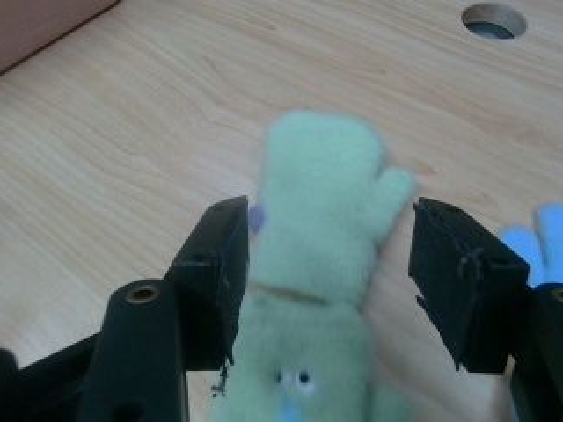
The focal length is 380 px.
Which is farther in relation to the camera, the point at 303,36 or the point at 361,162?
the point at 303,36

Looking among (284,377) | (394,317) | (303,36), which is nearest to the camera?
(284,377)

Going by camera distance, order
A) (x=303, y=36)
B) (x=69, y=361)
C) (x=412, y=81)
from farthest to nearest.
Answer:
(x=303, y=36) → (x=412, y=81) → (x=69, y=361)

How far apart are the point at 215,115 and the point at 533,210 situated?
0.20 metres

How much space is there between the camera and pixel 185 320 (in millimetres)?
77

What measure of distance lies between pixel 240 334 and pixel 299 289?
34mm

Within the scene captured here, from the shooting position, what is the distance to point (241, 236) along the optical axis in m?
0.10

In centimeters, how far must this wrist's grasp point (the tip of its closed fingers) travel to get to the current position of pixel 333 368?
6.5

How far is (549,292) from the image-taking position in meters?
0.07

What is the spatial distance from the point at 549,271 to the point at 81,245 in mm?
245

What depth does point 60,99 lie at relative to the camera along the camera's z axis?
0.906 feet

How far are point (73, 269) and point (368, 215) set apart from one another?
159 millimetres

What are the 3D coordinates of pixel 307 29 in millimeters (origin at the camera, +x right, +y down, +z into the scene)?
(21, -145, 304)

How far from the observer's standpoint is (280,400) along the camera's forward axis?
146 millimetres

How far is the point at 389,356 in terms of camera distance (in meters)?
0.17

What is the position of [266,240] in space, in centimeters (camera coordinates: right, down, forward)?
(-0.7, 1.5, 19.2)

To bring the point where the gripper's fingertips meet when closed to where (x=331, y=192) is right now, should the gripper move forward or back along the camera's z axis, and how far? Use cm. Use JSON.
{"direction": "forward", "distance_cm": 8.5}

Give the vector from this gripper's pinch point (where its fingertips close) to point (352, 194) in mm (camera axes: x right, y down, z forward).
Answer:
(25, -17, 84)

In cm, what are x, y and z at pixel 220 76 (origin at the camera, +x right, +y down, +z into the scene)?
(-4.4, -9.8, 28.0)

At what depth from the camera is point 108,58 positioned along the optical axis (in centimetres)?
29.7

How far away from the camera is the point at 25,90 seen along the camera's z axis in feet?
0.93

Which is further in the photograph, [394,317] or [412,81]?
[412,81]

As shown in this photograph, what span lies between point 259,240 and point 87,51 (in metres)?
0.23

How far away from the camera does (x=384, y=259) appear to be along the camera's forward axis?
7.83 inches

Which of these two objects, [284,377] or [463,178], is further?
[463,178]

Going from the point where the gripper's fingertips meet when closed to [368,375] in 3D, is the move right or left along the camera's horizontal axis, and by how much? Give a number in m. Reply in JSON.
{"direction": "right", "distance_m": 0.023}

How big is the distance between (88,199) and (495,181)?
240 mm
